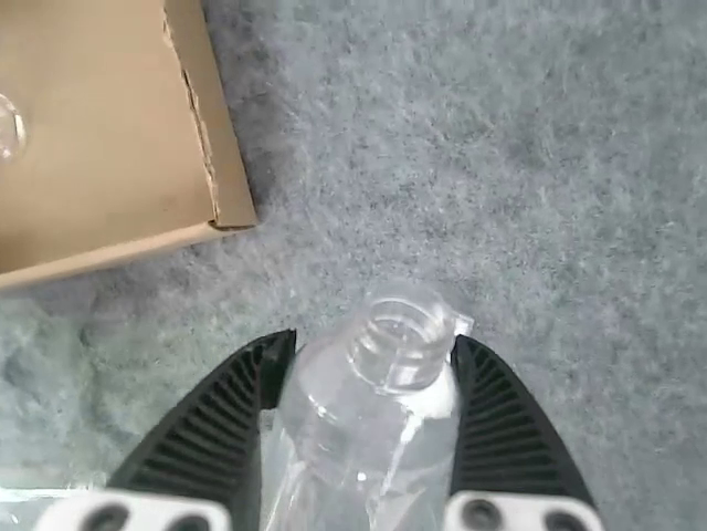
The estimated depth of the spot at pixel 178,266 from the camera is 0.246 metres.
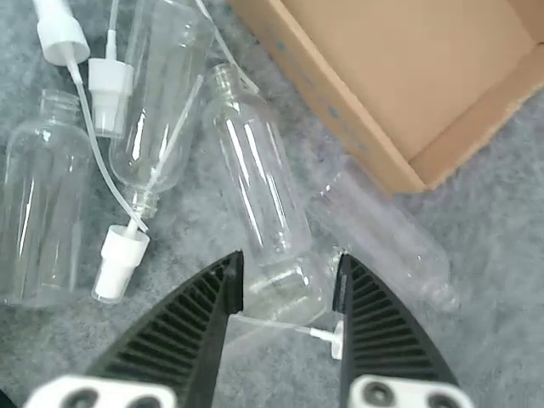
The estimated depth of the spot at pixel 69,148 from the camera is 0.222 metres.
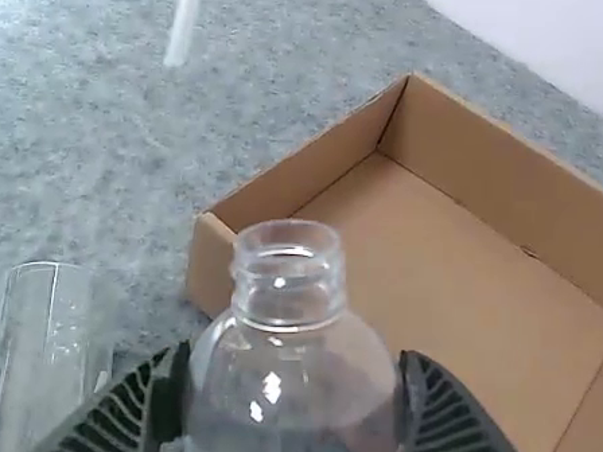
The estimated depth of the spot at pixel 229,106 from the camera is 0.340 metres.
